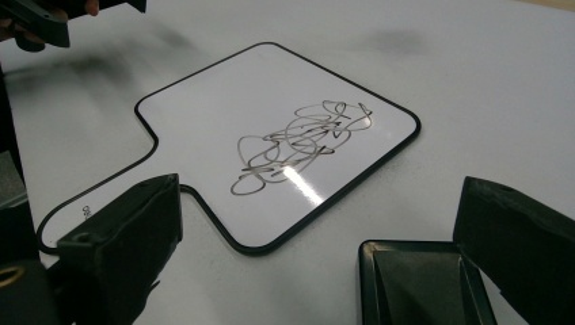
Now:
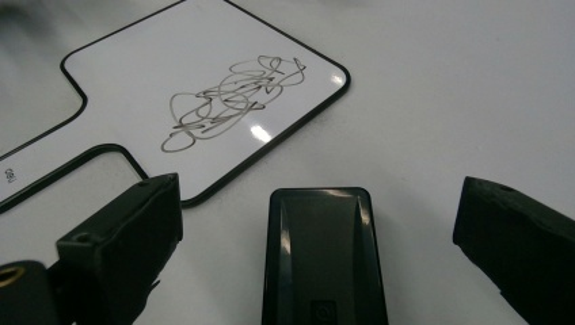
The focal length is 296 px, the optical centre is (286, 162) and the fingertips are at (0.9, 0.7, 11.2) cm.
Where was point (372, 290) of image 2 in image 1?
out of view
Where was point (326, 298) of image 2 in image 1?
out of view
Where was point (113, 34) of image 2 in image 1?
[182, 80]
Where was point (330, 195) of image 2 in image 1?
[428, 251]
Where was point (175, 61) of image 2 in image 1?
[241, 105]
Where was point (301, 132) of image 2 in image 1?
[373, 177]
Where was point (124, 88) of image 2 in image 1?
[193, 131]
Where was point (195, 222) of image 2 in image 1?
[268, 272]
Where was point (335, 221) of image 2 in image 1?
[437, 280]
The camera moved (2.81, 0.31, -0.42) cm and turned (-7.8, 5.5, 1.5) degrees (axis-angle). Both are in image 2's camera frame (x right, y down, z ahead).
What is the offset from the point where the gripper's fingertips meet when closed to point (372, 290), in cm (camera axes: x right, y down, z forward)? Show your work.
In image 1: out of view, so can't triangulate
Estimated depth ≈ 11.8 cm
Right of the camera = (x - centre x) * depth / focal length = (372 - 286) * 11.8 / 296 = 3.4 cm
Down from the camera = (y - centre y) * depth / focal length = (290 - 162) * 11.8 / 296 = 5.1 cm
Offset = (right, down, depth) - fingertips = (3.4, 5.1, 11.8) - (0.9, 0.7, 11.2) = (2.5, 4.4, 0.6) cm
Is that point where the fingertips would close? no
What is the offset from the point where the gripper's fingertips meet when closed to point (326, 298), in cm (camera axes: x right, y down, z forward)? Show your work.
In image 1: out of view, so can't triangulate
Estimated depth ≈ 11.8 cm
Right of the camera = (x - centre x) * depth / focal length = (326 - 286) * 11.8 / 296 = 1.6 cm
Down from the camera = (y - centre y) * depth / focal length = (298 - 162) * 11.8 / 296 = 5.4 cm
Offset = (right, down, depth) - fingertips = (1.6, 5.4, 11.8) - (0.9, 0.7, 11.2) = (0.7, 4.7, 0.6) cm
Is that point where the fingertips would close? no
